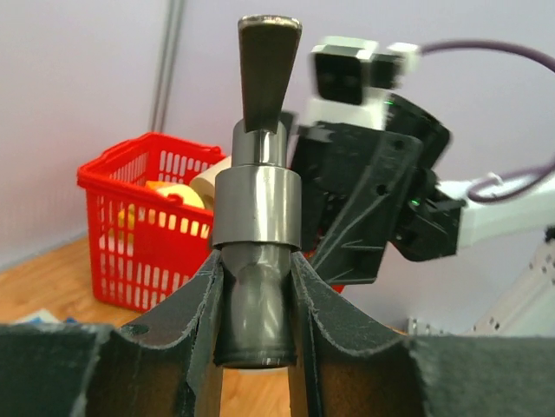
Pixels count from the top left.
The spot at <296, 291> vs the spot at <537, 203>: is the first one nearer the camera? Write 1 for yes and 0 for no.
1

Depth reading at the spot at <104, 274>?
59.6 cm.

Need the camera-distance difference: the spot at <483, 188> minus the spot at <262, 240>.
27.6 cm.

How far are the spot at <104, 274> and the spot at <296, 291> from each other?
57.6 cm.

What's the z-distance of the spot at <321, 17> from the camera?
75.5 cm.

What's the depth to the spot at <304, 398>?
8.3 cm.

